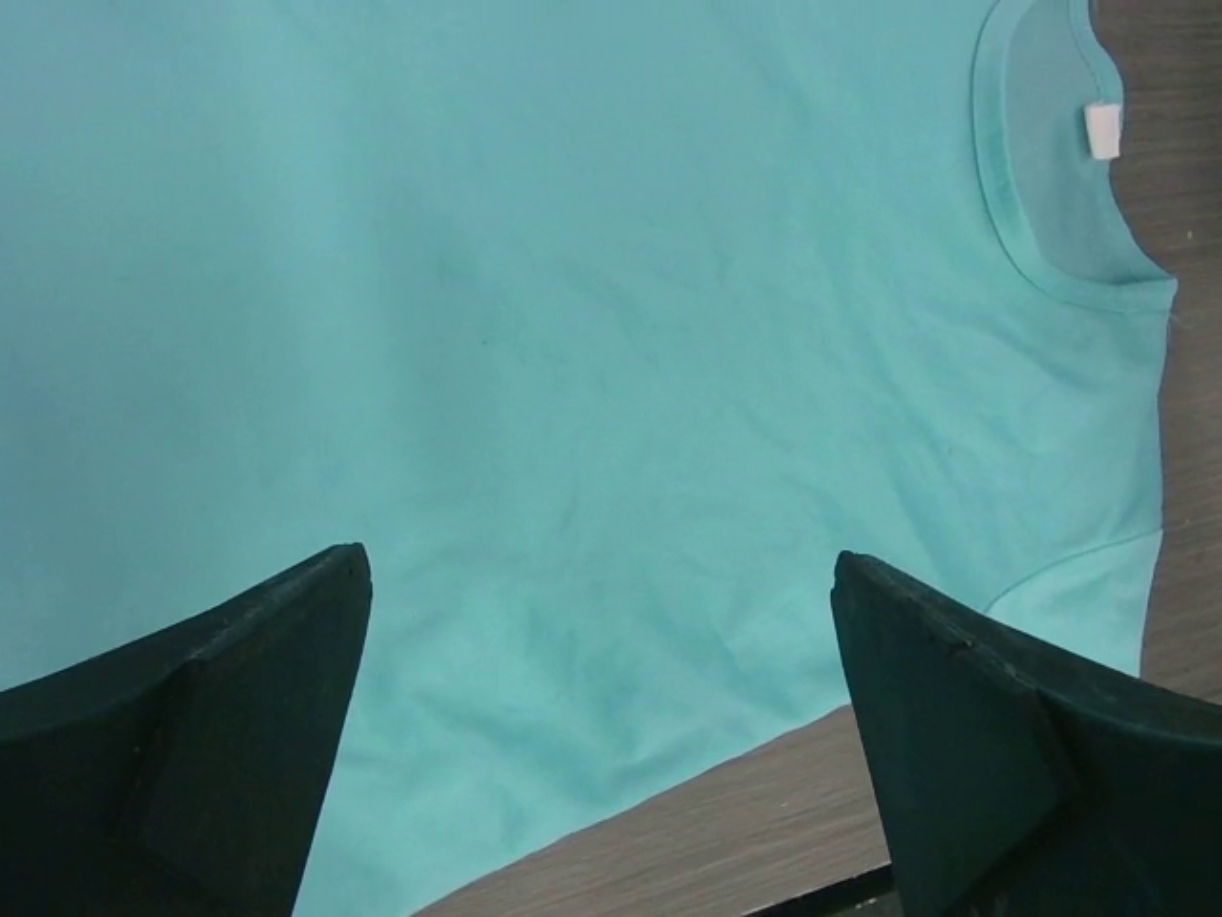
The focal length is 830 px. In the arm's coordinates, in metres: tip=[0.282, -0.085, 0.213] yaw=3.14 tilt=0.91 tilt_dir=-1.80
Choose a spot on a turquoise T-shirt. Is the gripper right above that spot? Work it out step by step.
Turquoise T-shirt: at (615, 304)
Spot straight below the gripper: (466, 509)
Offset right in the picture: about 0.063 m
Offset up in the picture: about 0.087 m
Picture right, in the arm's axes = (cos(yaw), sin(yaw)) = (cos(3.14), sin(3.14)) = (-1.000, 0.002)
Picture up, in the arm's axes = (-sin(yaw), cos(yaw)) = (-0.002, -1.000)
Move = offset right * picture right + offset up * picture up = 0.063 * (-1.000, 0.002) + 0.087 * (-0.002, -1.000) = (-0.063, -0.087) m
Goal = tip + move = (0.282, -0.085) + (-0.063, -0.087) = (0.219, -0.172) m
Length of the move = sqrt((-0.063)^2 + (-0.087)^2) = 0.107 m
Lined up (within 0.02 m)? 0.107 >= 0.02, so no
